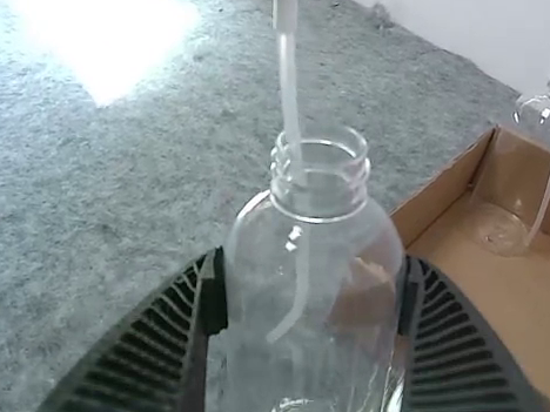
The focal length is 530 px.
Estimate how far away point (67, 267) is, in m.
0.26
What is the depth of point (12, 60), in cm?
39.8
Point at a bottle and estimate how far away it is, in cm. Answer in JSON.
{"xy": [314, 257], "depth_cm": 11.2}
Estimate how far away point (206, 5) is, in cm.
52.5
